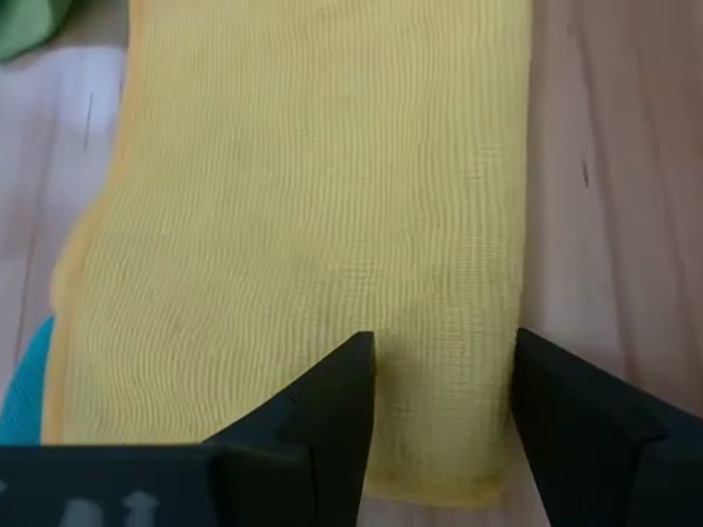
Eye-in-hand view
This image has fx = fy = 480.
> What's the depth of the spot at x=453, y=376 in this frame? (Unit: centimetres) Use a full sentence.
From the look of it, the spot at x=453, y=376 is 10.7 centimetres from the camera.
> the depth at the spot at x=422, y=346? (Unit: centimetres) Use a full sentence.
The z-distance from the camera to the spot at x=422, y=346 is 11.1 centimetres.
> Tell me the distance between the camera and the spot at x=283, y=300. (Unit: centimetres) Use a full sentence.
The spot at x=283, y=300 lies at roughly 13.0 centimetres from the camera.
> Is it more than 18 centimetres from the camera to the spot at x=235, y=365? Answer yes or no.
no
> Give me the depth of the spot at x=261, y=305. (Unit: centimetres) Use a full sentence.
From where the picture was taken, the spot at x=261, y=305 is about 13.2 centimetres away.
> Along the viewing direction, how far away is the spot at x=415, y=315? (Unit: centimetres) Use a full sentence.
The distance between the lens and the spot at x=415, y=315 is 11.3 centimetres.
